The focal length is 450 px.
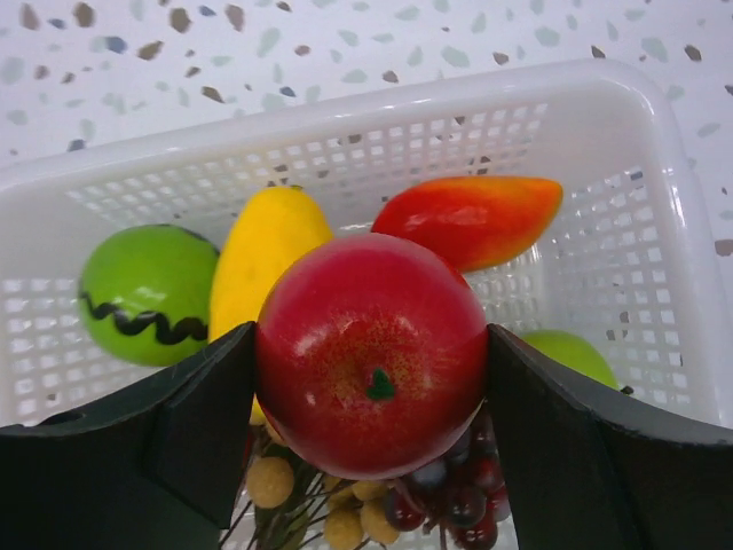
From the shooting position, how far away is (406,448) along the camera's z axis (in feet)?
0.386

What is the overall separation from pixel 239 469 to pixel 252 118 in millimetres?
164

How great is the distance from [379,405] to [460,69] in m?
0.277

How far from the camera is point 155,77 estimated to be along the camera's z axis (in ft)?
1.053

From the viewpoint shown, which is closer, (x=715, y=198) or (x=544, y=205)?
(x=544, y=205)

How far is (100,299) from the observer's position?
0.225m

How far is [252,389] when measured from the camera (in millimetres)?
111

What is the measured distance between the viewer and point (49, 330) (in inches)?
9.27

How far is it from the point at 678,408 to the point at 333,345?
0.195 meters

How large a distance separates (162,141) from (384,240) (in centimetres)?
13.9

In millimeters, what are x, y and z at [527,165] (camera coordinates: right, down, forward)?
(90, -69, 266)

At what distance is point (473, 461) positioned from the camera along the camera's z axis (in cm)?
19.9

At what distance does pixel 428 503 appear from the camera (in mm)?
203

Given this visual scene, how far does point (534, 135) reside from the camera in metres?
0.243

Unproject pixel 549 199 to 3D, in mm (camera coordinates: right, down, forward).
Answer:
(99, -47, 256)

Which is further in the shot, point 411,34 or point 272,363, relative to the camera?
point 411,34

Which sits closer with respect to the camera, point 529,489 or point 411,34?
point 529,489

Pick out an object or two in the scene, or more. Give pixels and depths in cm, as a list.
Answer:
- round red apple [372, 332]: 11.4 cm
